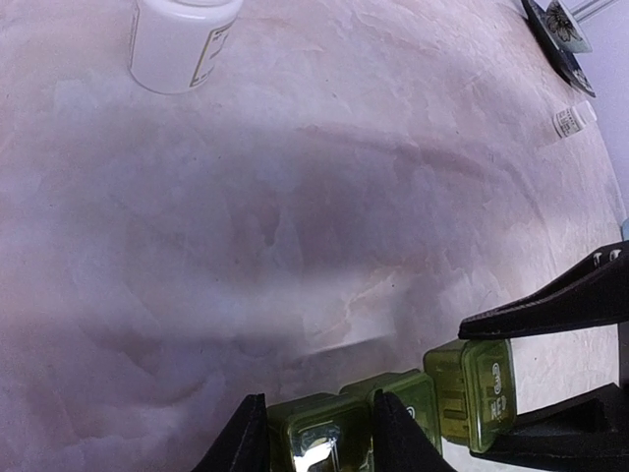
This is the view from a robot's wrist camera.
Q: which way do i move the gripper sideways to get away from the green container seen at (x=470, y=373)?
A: left
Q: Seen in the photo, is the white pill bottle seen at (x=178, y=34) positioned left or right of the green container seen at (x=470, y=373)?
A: left
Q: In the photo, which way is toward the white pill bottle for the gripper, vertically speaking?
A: up
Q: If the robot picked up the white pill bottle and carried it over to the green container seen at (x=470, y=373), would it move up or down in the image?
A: down
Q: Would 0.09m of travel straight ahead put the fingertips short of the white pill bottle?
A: no
